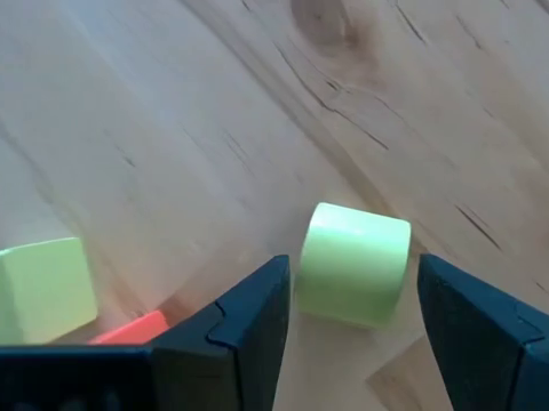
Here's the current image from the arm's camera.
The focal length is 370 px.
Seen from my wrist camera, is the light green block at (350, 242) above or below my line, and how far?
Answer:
up by 9 mm
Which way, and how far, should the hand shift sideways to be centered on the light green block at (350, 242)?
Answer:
left by 3 mm
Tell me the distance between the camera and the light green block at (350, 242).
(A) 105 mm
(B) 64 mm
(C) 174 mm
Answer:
(A)
